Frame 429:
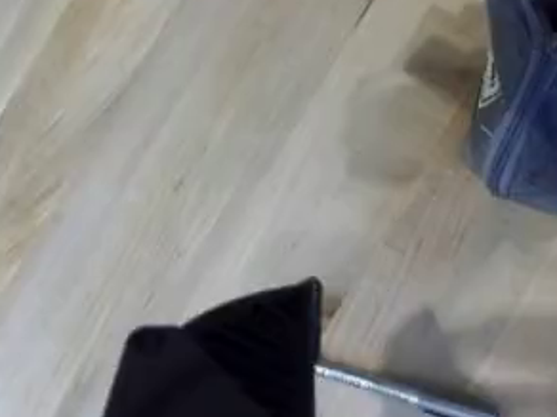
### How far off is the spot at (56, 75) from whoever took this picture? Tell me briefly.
About 55.5 centimetres.

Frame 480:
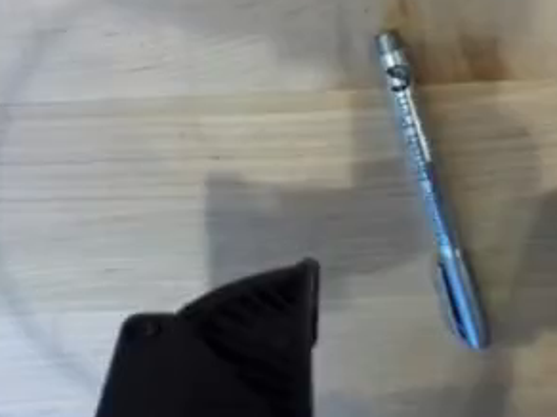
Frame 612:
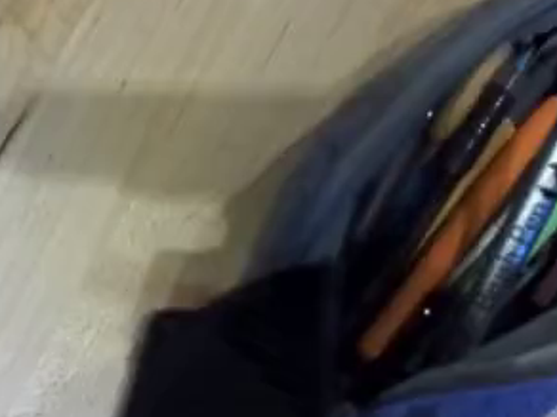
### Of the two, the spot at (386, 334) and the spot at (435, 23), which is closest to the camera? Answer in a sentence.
The spot at (386, 334) is nearer.

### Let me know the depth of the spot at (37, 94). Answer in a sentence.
The camera is 24.1 centimetres from the spot at (37, 94).

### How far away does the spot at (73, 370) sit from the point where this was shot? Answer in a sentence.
I'd estimate 23.6 centimetres.

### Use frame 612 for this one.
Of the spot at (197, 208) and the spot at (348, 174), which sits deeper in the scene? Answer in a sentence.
The farther one is the spot at (197, 208).

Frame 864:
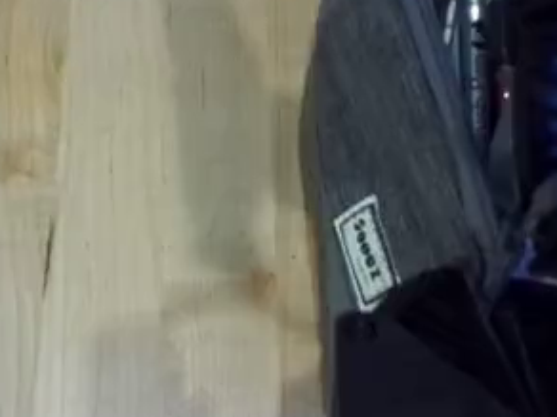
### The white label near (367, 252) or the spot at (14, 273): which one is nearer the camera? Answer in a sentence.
The closer one is the white label near (367, 252).

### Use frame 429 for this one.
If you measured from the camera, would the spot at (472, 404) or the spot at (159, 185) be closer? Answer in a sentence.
The spot at (472, 404) is closer to the camera.

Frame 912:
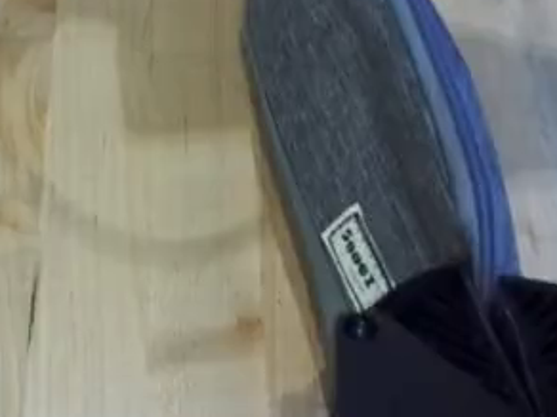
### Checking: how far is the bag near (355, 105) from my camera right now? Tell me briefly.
Depth: 23.5 centimetres.

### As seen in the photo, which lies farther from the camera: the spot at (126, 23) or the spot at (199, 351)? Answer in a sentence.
The spot at (126, 23) is deeper.

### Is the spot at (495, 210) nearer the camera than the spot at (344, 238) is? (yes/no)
yes

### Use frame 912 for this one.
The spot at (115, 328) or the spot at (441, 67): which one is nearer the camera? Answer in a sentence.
The spot at (441, 67) is closest.

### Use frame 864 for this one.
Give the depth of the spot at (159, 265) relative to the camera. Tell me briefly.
Close to 28.1 centimetres.

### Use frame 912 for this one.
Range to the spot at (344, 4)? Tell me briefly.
Around 24.2 centimetres.

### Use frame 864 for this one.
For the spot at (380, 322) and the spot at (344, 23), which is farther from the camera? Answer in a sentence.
The spot at (344, 23) is the farther one.

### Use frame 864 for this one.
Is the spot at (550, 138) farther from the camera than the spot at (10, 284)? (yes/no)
no

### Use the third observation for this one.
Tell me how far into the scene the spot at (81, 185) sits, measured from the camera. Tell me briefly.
Roughly 24.1 centimetres.

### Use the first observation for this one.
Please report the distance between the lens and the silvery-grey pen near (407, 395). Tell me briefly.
39.9 centimetres or so.

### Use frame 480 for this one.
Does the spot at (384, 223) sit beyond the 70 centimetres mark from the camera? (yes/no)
no

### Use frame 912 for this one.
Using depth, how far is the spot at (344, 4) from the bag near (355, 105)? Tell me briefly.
approx 3.6 centimetres

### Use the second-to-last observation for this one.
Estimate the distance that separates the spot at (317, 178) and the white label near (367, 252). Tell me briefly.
About 4.6 centimetres.

